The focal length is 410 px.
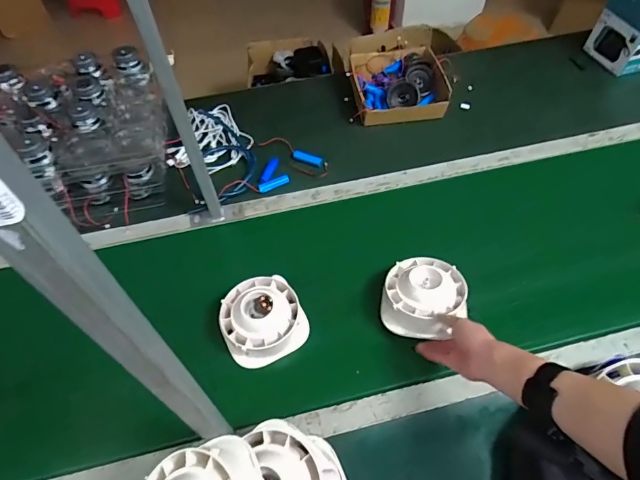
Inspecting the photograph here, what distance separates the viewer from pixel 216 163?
2.943 ft

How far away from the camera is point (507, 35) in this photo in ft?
5.350

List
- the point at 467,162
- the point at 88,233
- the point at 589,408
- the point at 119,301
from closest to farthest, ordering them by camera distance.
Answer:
the point at 119,301, the point at 589,408, the point at 88,233, the point at 467,162

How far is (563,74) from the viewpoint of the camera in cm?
118.7

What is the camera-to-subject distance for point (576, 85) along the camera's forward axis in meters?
1.156

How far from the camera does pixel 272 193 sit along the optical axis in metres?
0.853

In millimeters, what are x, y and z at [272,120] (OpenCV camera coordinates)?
(-115, -295, 1002)

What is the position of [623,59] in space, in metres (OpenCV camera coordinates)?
(0.755, -0.450, 1.016)

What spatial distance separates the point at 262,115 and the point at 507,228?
2.100 ft

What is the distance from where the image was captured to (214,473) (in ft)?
1.385

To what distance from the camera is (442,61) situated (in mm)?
1008

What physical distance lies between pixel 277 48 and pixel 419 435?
5.369 feet

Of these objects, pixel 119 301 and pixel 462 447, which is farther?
pixel 462 447

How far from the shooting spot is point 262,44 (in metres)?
1.730

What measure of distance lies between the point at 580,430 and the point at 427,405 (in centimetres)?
23.5

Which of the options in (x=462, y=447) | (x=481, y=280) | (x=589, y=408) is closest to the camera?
(x=589, y=408)

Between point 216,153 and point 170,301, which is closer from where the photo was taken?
point 170,301

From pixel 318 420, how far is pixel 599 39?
118.1 centimetres

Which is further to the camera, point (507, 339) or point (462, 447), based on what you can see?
point (507, 339)

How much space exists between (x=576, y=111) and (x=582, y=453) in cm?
107.7

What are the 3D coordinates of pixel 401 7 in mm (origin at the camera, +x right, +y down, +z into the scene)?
(448, -1280, 2243)

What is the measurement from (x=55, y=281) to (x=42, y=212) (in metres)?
0.036

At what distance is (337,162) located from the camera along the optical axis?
100.3 centimetres
